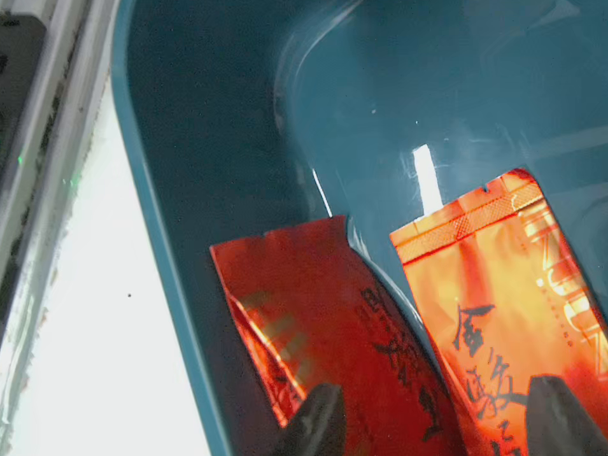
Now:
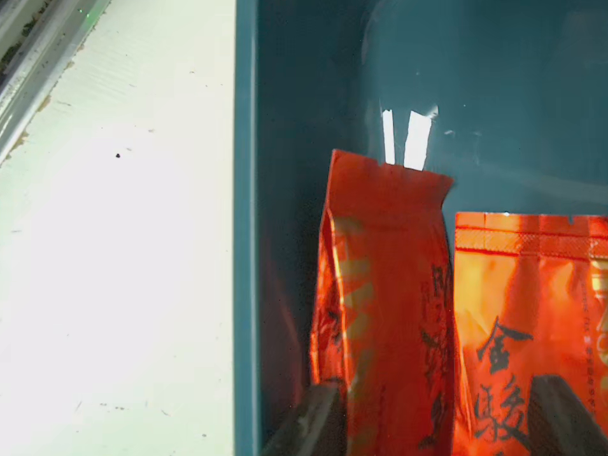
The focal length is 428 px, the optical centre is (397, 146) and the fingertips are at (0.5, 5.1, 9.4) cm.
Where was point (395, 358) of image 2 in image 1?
[356, 377]
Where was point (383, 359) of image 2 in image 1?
[344, 383]
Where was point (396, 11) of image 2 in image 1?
[298, 75]
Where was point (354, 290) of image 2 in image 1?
[286, 344]
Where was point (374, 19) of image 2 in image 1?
[278, 94]
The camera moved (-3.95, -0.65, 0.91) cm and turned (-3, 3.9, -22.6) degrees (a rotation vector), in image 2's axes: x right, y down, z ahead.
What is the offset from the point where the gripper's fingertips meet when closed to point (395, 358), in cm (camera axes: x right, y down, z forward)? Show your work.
In image 1: (356, 377)
Lens distortion: small
Corrected for the turn = (356, 377) rotated by (3, -3.9, 22.6) degrees = (248, 314)
Disparity in x = 248 - 395 = -147 px
Pixels from centre = 248 - 397 = -149 px
Depth = (focal length * move right - pixels from centre * move ahead) / disparity = (428 * (-3.95) - (-149) * 0.91) / (-147) = (-1690.6 - (-135.59)) / (-147) = -1555.01 / (-147) = 10.6 cm
Right of the camera ≈ -0.1 cm
Down from the camera ≈ 4.9 cm
From the fingertips = (right, down, depth) - fingertips = (-0.1, 4.9, 10.6) - (0.5, 5.1, 9.4) = (-0.6, -0.2, 1.2) cm
Would the fingertips close on that exact spot? maybe
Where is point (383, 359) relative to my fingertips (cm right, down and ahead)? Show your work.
In image 1: (344, 383)
Lens distortion: small
Corrected for the turn = (344, 383) rotated by (3, -3.9, 22.6) degrees = (234, 315)
Disparity in x = 234 - 383 = -149 px
Pixels from centre = 234 - 397 = -163 px
Depth = (focal length * move right - pixels from centre * move ahead) / disparity = (428 * (-3.95) - (-163) * 0.91) / (-149) = (-1690.6 - (-148.33)) / (-149) = -1542.27 / (-149) = 10.4 cm
Right of the camera ≈ -0.4 cm
Down from the camera ≈ 4.8 cm
From the fingertips = (right, down, depth) - fingertips = (-0.4, 4.8, 10.4) - (0.5, 5.1, 9.4) = (-0.9, -0.3, 1.0) cm
Would the fingertips close on that exact spot? maybe
